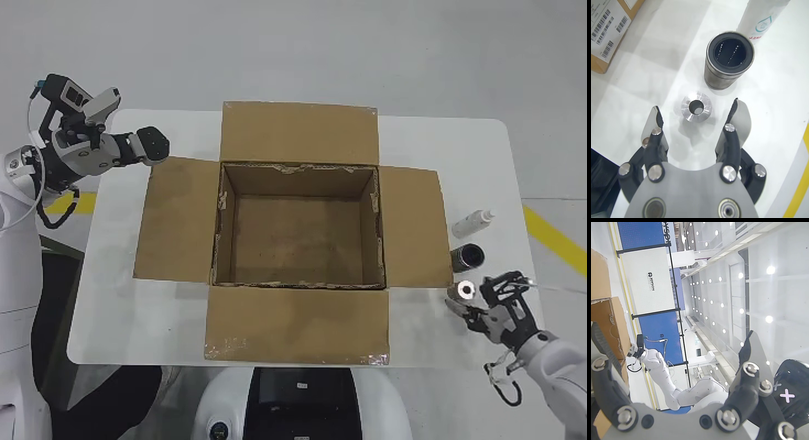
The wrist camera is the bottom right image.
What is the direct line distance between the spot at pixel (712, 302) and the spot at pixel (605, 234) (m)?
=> about 6.83 m
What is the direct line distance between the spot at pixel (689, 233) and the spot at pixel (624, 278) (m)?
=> about 7.70 m
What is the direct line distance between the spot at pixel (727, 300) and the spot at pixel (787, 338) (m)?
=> about 3.25 m
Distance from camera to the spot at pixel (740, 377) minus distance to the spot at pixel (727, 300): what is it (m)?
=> about -6.93 m
